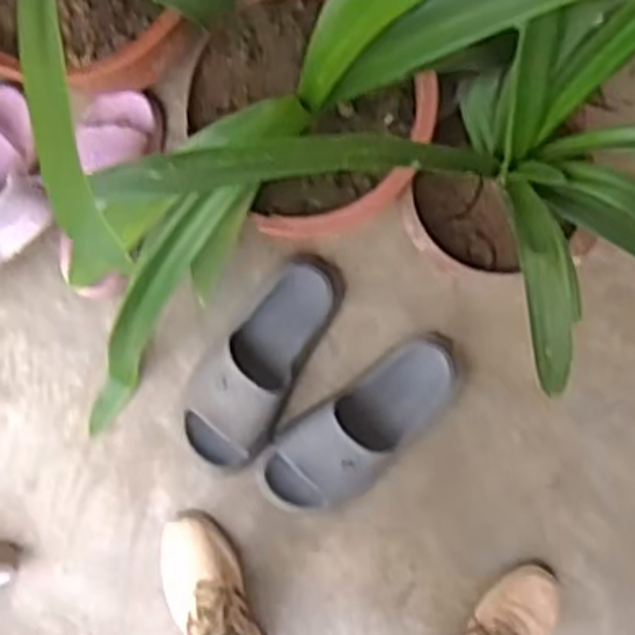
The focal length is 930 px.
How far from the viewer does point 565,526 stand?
1133 millimetres

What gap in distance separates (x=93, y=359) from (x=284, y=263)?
0.27 m

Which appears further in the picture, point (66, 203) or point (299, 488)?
point (299, 488)

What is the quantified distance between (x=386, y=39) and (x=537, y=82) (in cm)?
14.1

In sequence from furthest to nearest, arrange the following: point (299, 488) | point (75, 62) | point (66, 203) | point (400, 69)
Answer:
point (299, 488), point (75, 62), point (400, 69), point (66, 203)

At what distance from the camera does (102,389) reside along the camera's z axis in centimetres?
113.7

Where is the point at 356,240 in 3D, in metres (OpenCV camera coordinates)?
(0.047, -0.092, 1.129)

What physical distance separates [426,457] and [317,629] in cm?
24.9

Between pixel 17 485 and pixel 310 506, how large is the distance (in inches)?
14.34

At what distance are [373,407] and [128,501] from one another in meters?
0.33

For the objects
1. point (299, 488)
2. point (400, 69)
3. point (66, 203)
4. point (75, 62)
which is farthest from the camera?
point (299, 488)

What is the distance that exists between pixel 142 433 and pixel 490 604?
0.47 meters

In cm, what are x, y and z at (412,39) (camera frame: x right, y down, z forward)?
(8.4, -24.7, 83.6)

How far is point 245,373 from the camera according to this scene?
1080mm

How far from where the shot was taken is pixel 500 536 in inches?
44.82

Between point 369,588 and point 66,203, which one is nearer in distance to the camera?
point 66,203

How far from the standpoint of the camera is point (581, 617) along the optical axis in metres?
1.14

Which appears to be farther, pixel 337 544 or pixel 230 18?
pixel 337 544

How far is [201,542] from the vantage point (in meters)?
1.10

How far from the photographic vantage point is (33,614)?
1.14 m

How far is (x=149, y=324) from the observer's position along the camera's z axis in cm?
104.1

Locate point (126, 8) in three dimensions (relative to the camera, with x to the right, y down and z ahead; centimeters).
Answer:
(-19.6, -31.6, 96.7)

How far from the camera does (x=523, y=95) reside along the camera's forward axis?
2.772ft
